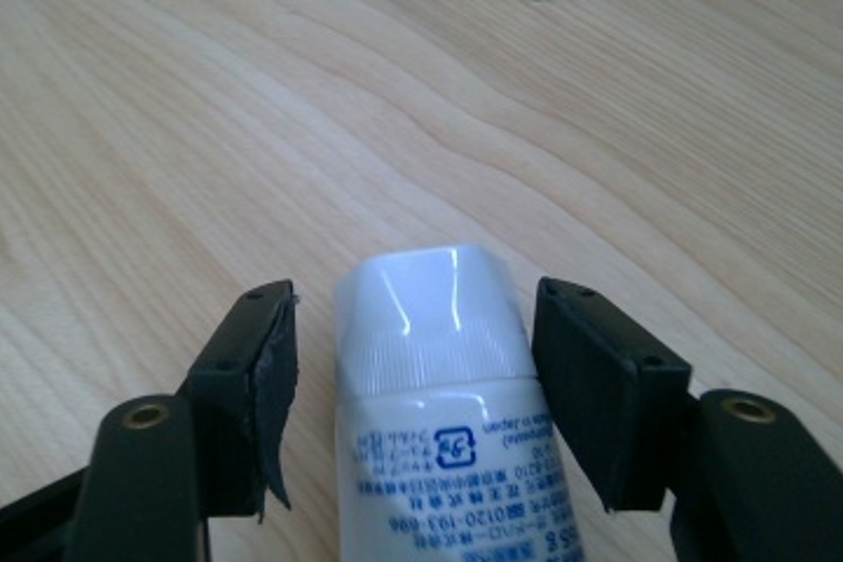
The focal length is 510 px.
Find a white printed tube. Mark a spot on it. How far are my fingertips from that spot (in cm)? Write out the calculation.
Where the fingertips would meet: pixel (414, 310), depth ≈ 11.2 cm
White printed tube: pixel (448, 462), depth ≈ 7.4 cm
Forward = object depth − fingertip depth = 7.4 − 11.2 = -3.8 cm
Right of the fingertips ≈ 0.2 cm
Down from the fingertips ≈ 2.0 cm
Straight-line distance = √(forward² + right² + down²) = √((-3.8)² + 0.2² + 2.0²) = 4.3 cm
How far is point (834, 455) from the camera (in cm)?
11.9
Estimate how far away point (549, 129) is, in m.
0.152
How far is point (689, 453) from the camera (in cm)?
6.5
